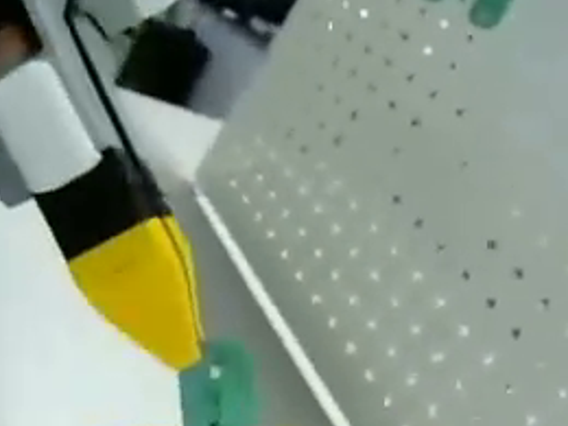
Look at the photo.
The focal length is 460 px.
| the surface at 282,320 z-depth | 392 millimetres |
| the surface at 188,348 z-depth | 127 millimetres |
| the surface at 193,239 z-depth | 428 millimetres |
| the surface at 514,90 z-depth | 276 millimetres |
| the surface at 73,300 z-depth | 281 millimetres |
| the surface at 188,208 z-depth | 472 millimetres |
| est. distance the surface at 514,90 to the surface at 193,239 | 304 millimetres |
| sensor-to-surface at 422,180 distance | 319 millimetres |
